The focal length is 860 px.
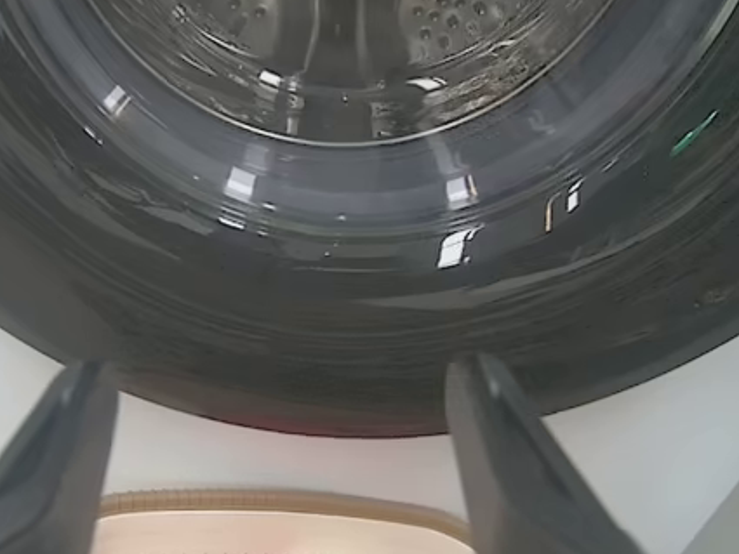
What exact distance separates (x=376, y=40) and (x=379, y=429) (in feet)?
0.60

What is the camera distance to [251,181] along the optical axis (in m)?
0.39

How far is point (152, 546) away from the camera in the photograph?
1.529ft

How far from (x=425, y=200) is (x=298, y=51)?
0.299 ft

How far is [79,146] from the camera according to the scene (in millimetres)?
351

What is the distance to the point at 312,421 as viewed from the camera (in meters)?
0.41

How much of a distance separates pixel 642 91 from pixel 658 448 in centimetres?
21.5

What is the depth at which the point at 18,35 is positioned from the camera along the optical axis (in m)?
0.33

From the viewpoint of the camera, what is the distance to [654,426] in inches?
18.51

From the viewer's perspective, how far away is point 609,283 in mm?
375

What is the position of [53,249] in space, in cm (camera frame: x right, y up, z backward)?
(-13.6, 1.2, -35.2)

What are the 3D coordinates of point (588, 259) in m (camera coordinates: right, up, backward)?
(0.093, 0.008, -0.373)

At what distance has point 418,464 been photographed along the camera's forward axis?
478 mm

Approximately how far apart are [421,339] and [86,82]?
187 millimetres

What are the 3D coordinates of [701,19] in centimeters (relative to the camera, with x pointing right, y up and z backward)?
(12.7, 9.9, -33.4)

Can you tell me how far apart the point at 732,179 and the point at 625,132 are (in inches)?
1.77

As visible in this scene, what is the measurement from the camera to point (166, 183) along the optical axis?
376mm
